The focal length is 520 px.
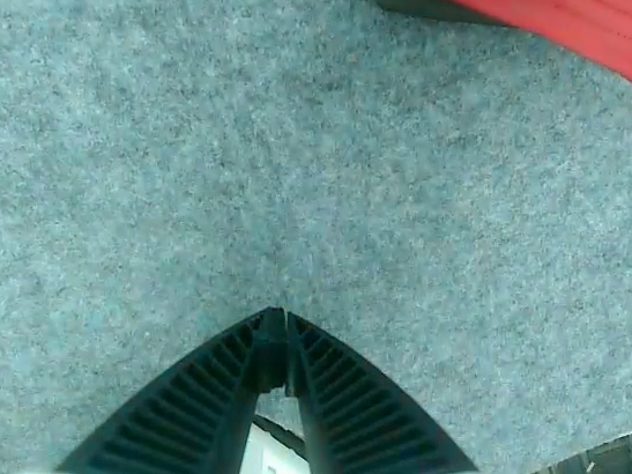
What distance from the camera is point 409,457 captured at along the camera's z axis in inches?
3.35

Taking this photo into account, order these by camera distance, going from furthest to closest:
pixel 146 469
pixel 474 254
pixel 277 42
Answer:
pixel 474 254
pixel 277 42
pixel 146 469

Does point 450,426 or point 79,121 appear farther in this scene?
point 450,426

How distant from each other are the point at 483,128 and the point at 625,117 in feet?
0.200

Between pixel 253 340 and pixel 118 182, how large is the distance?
0.442 feet

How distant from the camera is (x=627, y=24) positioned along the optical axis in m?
0.186

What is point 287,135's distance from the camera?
8.73 inches

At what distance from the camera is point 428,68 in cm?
21.7

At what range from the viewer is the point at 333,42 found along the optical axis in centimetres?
21.3

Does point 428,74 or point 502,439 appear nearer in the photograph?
point 428,74

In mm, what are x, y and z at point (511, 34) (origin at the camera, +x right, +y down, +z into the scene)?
(80, -83, 215)

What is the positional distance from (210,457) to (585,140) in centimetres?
20.9

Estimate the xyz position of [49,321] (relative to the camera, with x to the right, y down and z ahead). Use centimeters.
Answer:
(-12.2, 3.9, 24.1)

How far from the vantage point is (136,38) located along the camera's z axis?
0.693ft

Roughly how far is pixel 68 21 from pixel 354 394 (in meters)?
0.190

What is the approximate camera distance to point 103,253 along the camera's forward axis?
0.764ft

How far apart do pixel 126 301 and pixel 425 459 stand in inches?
7.32

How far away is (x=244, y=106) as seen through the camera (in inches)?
8.61

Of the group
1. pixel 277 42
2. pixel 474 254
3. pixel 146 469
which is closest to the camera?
pixel 146 469

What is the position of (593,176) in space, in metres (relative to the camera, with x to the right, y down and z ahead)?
(0.122, -0.027, 0.230)

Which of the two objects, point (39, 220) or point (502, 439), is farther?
point (502, 439)

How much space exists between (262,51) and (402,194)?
84 mm

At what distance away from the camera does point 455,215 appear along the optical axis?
23.2 centimetres
